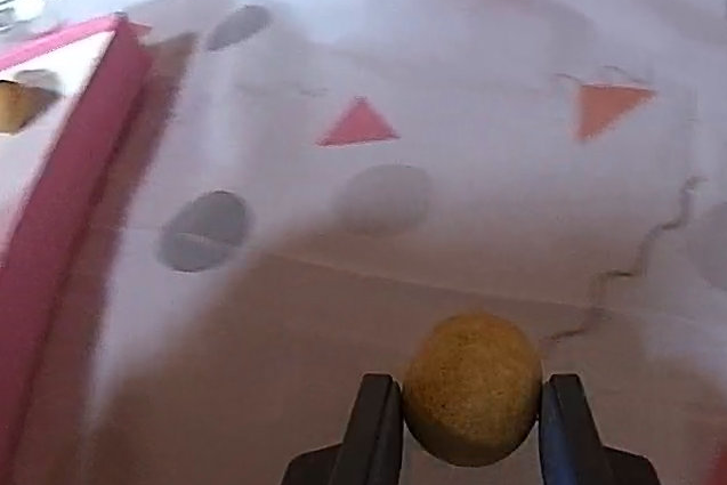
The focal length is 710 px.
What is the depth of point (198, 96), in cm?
26.0
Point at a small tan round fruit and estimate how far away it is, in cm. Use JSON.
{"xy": [470, 387], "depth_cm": 11.5}
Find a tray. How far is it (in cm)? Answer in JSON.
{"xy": [29, 232], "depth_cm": 18.6}
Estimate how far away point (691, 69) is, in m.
0.231
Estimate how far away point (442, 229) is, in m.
0.198
